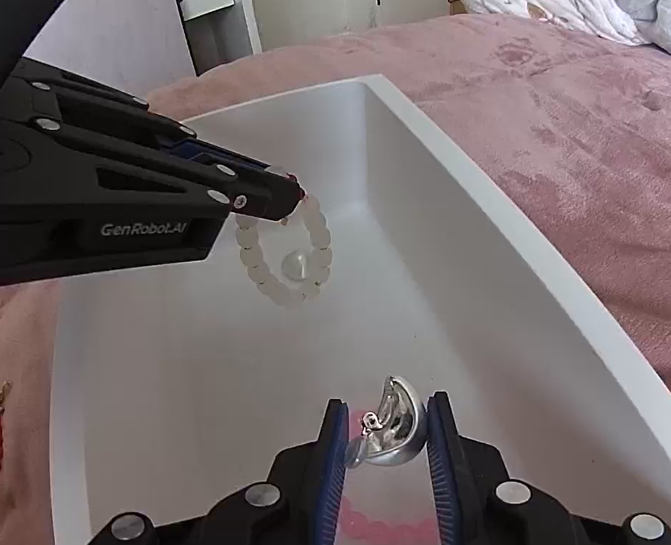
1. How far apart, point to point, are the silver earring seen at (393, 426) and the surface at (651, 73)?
64.1cm.
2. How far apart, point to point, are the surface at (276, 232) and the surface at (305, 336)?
8.2cm.
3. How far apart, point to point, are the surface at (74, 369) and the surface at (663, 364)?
28.4cm.
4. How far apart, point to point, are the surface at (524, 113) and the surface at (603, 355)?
34.5cm.
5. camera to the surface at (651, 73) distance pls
46.4cm.
